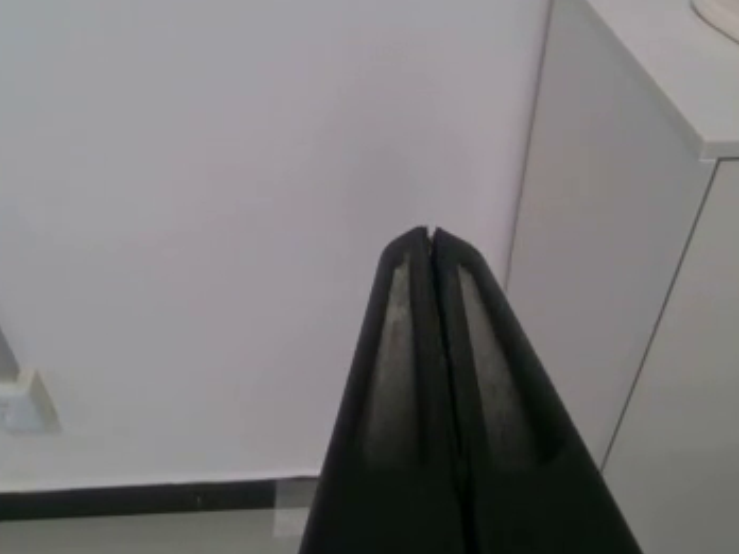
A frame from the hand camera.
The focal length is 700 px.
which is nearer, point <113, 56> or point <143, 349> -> point <113, 56>
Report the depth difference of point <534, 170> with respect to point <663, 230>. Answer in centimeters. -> 24.6cm
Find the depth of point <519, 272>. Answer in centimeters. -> 70.3cm
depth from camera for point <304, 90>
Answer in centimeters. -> 60.6cm
